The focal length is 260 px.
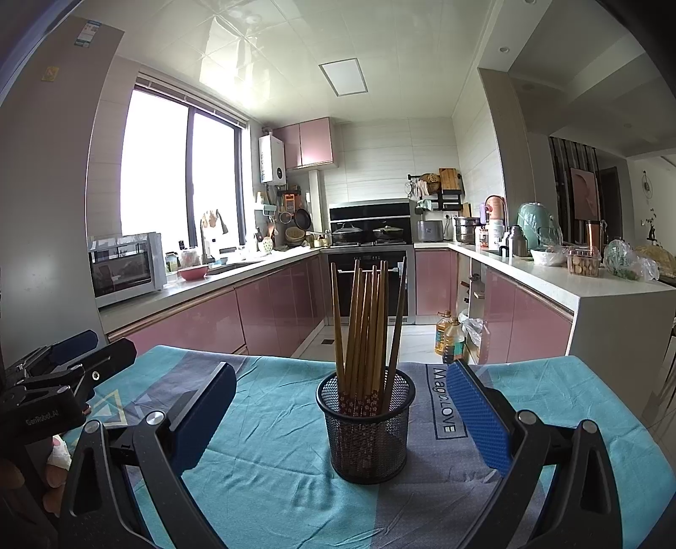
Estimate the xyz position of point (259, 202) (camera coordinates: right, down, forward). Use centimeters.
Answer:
(-76.8, -87.6, 235.2)

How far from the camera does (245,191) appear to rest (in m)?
2.312

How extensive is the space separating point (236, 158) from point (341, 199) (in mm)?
1274

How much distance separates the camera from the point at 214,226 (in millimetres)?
1500

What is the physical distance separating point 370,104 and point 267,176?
1.318 metres

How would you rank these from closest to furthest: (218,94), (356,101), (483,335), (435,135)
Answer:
(483,335) → (218,94) → (356,101) → (435,135)

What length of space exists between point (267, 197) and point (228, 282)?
1.630 meters

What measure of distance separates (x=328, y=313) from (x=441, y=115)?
262.8 centimetres

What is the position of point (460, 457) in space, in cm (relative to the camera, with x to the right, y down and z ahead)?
(13.4, 18.1, 21.9)

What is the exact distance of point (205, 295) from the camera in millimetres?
1001

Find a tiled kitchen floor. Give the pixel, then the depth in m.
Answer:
(414, 346), 2.048 m

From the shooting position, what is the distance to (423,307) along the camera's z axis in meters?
2.402

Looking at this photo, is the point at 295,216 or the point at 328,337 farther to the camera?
the point at 295,216

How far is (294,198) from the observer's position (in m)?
2.841

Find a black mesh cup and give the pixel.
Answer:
(366,430)

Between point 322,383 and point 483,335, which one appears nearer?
point 322,383

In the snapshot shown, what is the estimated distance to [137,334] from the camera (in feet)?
2.087

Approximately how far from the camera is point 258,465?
0.775 ft

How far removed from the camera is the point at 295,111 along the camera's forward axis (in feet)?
7.202
